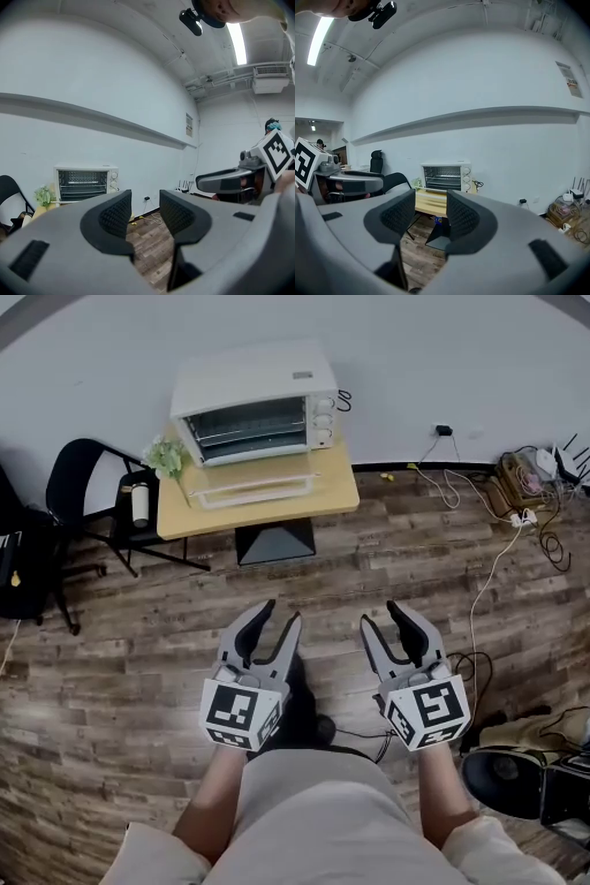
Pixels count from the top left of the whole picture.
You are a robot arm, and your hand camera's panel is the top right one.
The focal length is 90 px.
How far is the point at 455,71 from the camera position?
0.88m

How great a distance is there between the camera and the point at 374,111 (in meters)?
1.37

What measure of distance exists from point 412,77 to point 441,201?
5.272ft

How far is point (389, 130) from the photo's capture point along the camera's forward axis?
1368 millimetres

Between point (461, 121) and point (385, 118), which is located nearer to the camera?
point (461, 121)

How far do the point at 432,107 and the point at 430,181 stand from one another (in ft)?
2.70

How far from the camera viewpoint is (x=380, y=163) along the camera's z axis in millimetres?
1319

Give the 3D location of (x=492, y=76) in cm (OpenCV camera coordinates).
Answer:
(58.0, -78.2, 76.0)

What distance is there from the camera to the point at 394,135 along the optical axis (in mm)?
1396

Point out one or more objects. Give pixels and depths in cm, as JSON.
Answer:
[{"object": "oven", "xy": [446, 177], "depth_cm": 92.1}]

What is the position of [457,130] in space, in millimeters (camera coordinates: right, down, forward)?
(184, -203, 1075)

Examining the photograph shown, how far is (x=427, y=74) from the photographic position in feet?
3.23

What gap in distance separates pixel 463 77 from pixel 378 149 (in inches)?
78.09

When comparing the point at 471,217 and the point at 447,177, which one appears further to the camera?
the point at 447,177

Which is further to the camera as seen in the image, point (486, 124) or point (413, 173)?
point (413, 173)

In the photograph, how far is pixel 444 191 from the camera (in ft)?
2.31

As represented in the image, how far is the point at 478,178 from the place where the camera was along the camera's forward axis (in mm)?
1009

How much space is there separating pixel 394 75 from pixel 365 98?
109.9 centimetres
